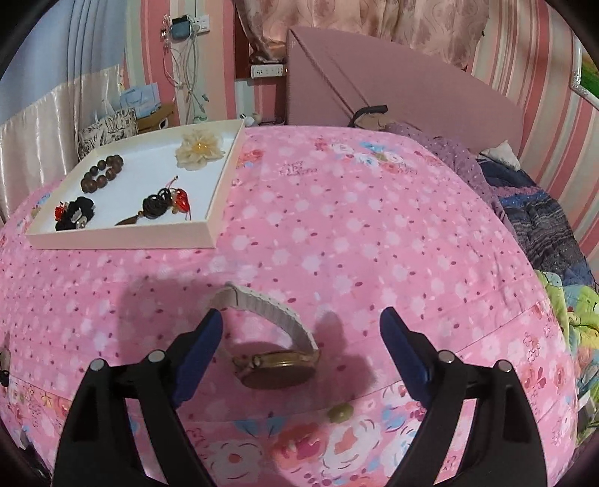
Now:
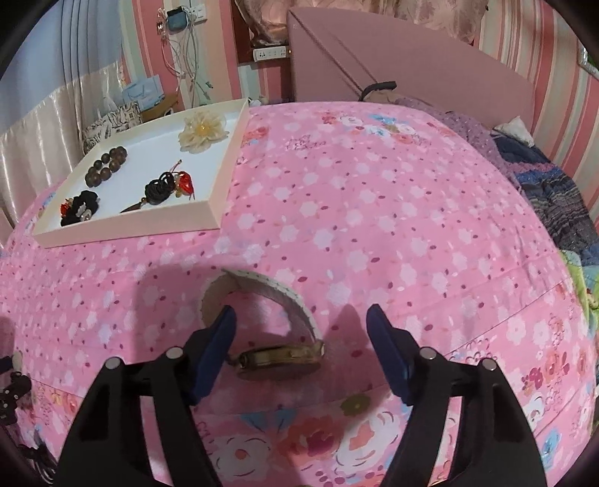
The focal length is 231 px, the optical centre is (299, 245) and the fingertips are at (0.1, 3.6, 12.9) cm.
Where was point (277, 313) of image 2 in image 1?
[269, 330]
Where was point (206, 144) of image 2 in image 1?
[202, 162]
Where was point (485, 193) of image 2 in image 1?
[465, 222]
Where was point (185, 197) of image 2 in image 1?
[181, 214]
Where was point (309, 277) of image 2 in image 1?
[298, 298]
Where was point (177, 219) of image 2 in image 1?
[174, 236]
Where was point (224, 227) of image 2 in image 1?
[220, 247]
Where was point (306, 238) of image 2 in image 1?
[296, 262]
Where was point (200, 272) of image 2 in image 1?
[197, 288]
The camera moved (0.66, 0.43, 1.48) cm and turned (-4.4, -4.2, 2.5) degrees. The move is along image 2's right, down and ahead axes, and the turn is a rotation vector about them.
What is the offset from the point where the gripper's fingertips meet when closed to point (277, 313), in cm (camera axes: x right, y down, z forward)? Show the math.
In image 1: (269, 330)
Lens distortion: too large to triangulate
Depth by eye ≈ 13.9 cm
Right of the camera = (x − centre x) × depth ÷ focal length = (277 − 299) × 13.9 ÷ 231 = -1.3 cm
Down from the camera = (y − centre y) × depth ÷ focal length = (313 − 245) × 13.9 ÷ 231 = 4.1 cm
Offset = (right, down, depth) − fingertips = (-1.3, 4.1, 13.9) − (0.1, 3.6, 12.9) = (-1.4, 0.5, 1.0) cm
Is that point where the fingertips would close? maybe
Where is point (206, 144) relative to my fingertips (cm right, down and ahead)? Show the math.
In image 1: (202, 162)
Lens distortion: too large to triangulate
Depth by eye ≈ 26.6 cm
Right of the camera ≈ -12.3 cm
Down from the camera ≈ -13.3 cm
Offset = (right, down, depth) − fingertips = (-12.3, -13.3, 26.6) − (0.1, 3.6, 12.9) = (-12.4, -16.9, 13.7) cm
Is that point where the fingertips would close? no
